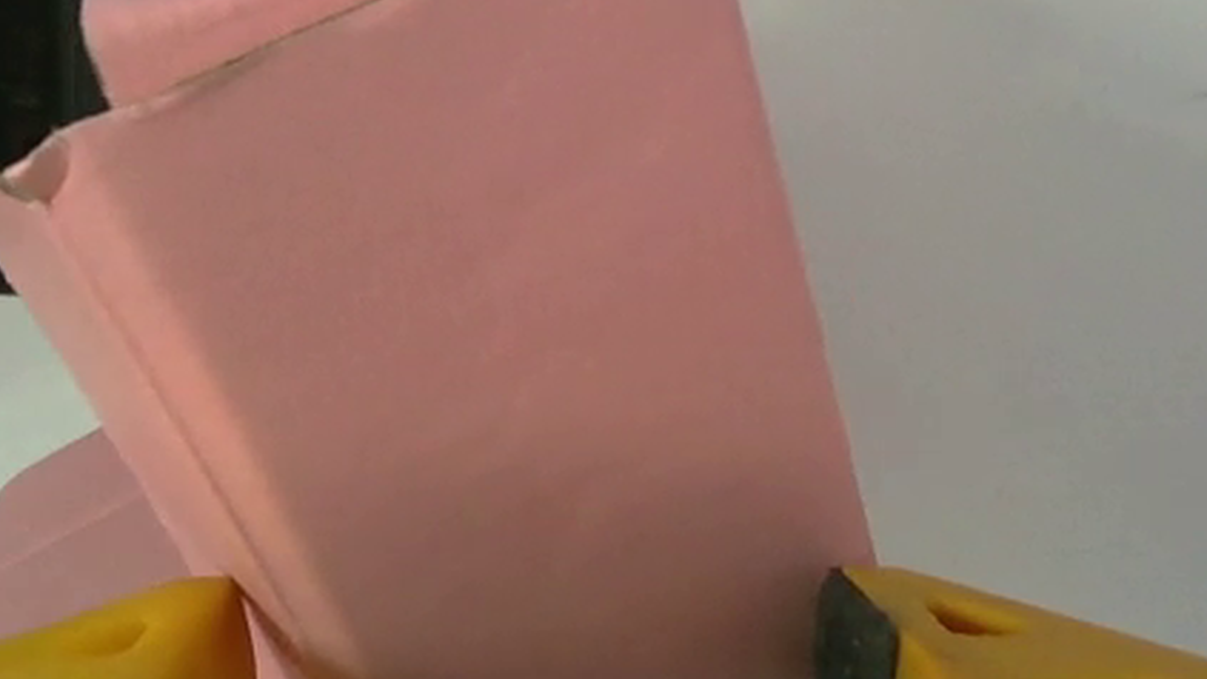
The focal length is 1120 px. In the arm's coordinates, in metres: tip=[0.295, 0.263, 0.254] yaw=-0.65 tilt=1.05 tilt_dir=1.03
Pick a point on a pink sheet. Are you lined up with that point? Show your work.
Pink sheet: at (412, 275)
Spot straight below the gripper: (548, 633)
Offset right in the picture ≈ -0.002 m
Offset up in the picture ≈ 0.016 m
Picture right, in the arm's axes = (cos(yaw), sin(yaw)) = (cos(-0.65), sin(-0.65)) = (0.796, -0.605)
Picture up, in the arm's axes = (-sin(yaw), cos(yaw)) = (0.605, 0.796)
Move = offset right · picture right + offset up · picture up = -0.002 · (0.796, -0.605) + 0.016 · (0.605, 0.796) = (0.008, 0.014) m
New position = tip + move = (0.295, 0.263) + (0.008, 0.014) = (0.303, 0.277) m
Distance to move = √(0.008² + 0.014²) = 0.016 m
Lined up (within 0.02 m)? 0.016 < 0.02, so yes
